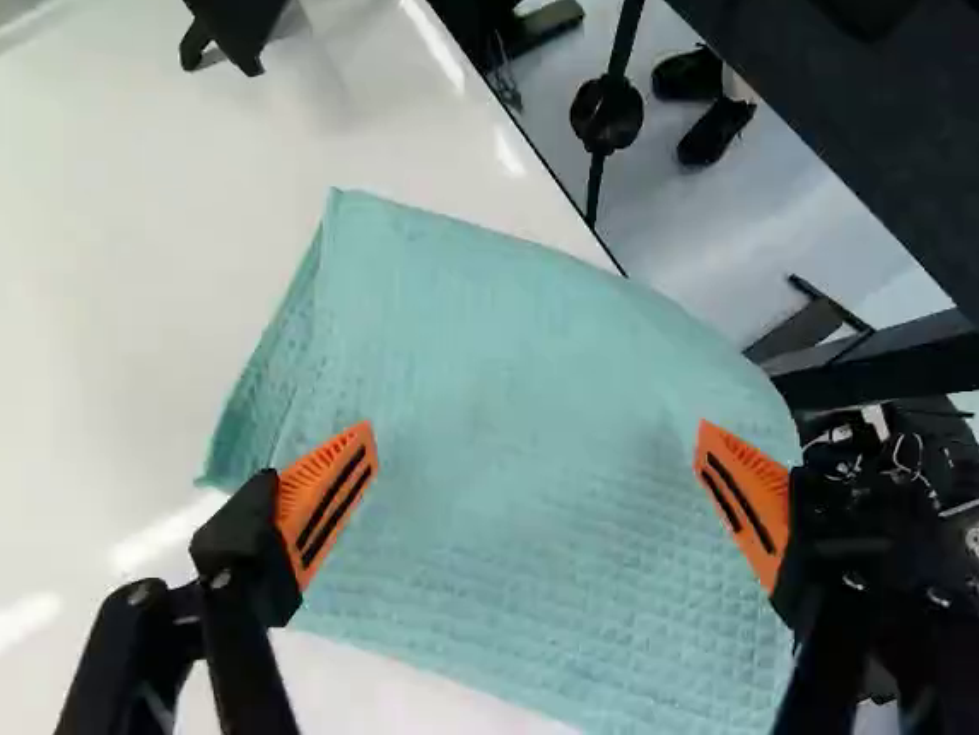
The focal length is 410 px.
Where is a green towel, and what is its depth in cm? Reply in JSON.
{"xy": [516, 428], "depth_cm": 19.1}
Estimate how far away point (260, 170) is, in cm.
23.4
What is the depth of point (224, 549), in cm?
10.2
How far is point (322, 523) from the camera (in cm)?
13.9
